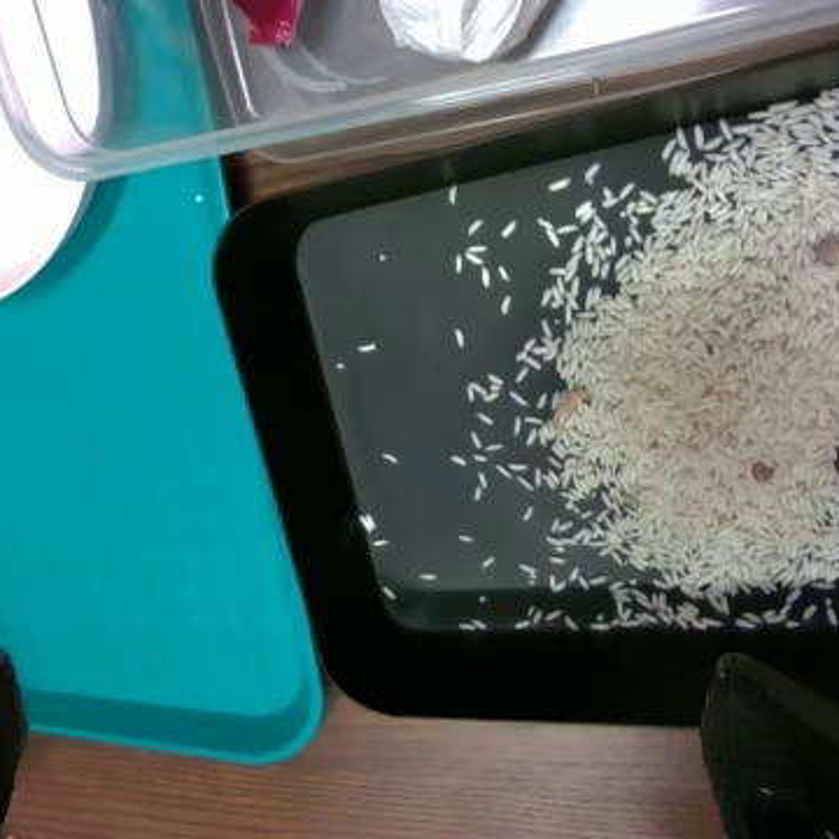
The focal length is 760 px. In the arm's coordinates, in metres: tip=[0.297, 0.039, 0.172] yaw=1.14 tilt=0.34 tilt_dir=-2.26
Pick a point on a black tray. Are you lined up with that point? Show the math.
Black tray: pixel (336, 280)
Spot straight below the gripper: (537, 352)
Gap right in the image ≈ -0.072 m
Gap up in the image ≈ 0.020 m
Image right, in the arm's axes = (cos(yaw), sin(yaw)) = (cos(1.14), sin(1.14)) = (0.418, 0.909)
Image up, in the arm's axes = (-sin(yaw), cos(yaw)) = (-0.909, 0.418)
Move = gap right × image right + gap up × image up = -0.072 × (0.418, 0.909) + 0.020 × (-0.909, 0.418) = (-0.048, -0.057) m
Target = tip + move = (0.297, 0.039) + (-0.048, -0.057) = (0.249, -0.018) m
Length of the move = √((-0.048)² + (-0.057)²) = 0.075 m
Lined up (within 0.02 m)? 0.075 ≥ 0.02, so no
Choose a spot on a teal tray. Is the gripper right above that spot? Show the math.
Teal tray: pixel (10, 439)
Spot straight below the gripper: (537, 352)
Gap right in the image ≈ -0.238 m
Gap up in the image ≈ -0.064 m
Image right, in the arm's axes = (cos(yaw), sin(yaw)) = (cos(1.14), sin(1.14)) = (0.418, 0.909)
Image up, in the arm's axes = (-sin(yaw), cos(yaw)) = (-0.909, 0.418)
Move = gap right × image right + gap up × image up = -0.238 × (0.418, 0.909) + (-0.064) × (-0.909, 0.418) = (-0.041, -0.243) m
Target = tip + move = (0.297, 0.039) + (-0.041, -0.243) = (0.256, -0.204) m
Length of the move = √((-0.041)² + (-0.243)²) = 0.246 m
Lined up (within 0.02 m)? 0.246 ≥ 0.02, so no
